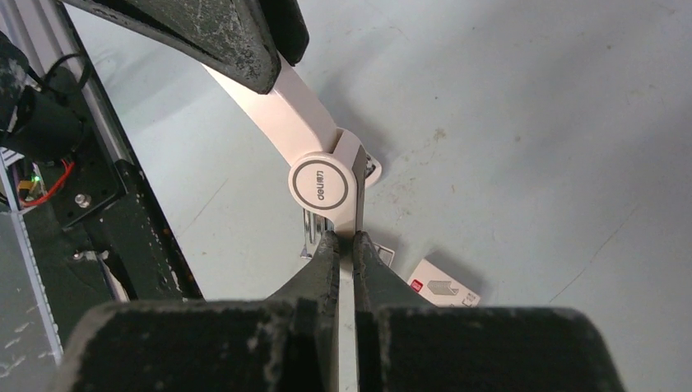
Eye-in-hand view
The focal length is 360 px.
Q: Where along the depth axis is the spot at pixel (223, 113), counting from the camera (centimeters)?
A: 37.9
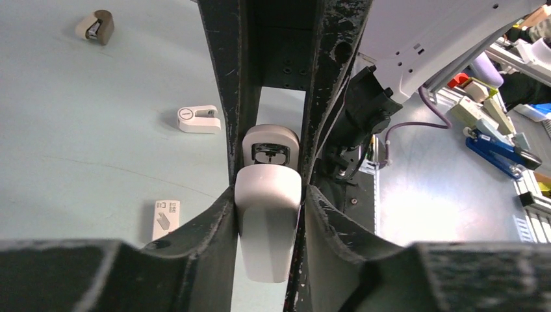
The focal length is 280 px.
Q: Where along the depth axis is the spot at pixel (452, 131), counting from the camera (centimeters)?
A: 69.4
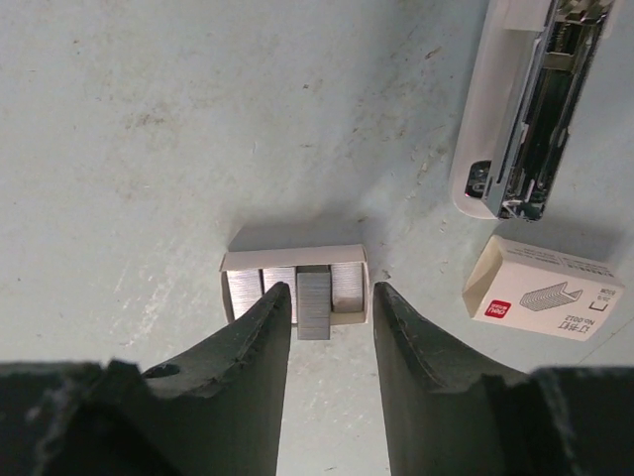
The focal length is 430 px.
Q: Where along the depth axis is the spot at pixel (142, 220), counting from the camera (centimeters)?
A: 16.3
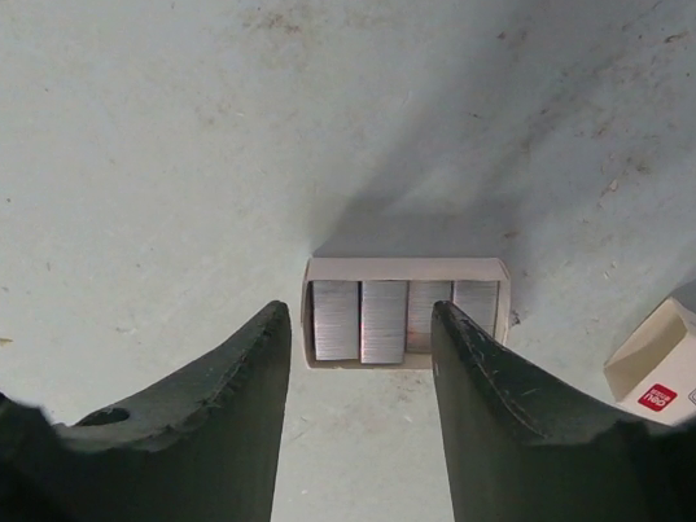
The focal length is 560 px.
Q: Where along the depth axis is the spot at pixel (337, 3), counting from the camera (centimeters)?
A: 13.0
